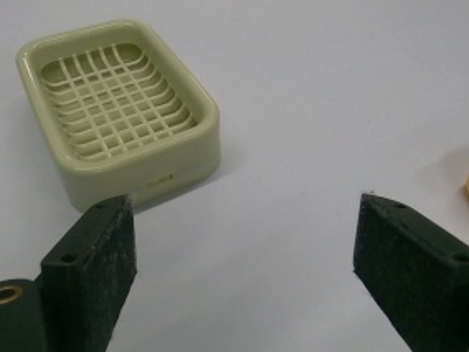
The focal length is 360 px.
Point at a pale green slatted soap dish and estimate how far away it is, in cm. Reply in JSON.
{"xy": [126, 111], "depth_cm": 20.8}
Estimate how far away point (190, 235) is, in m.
0.176
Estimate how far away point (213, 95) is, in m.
0.241
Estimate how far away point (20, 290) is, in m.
0.067
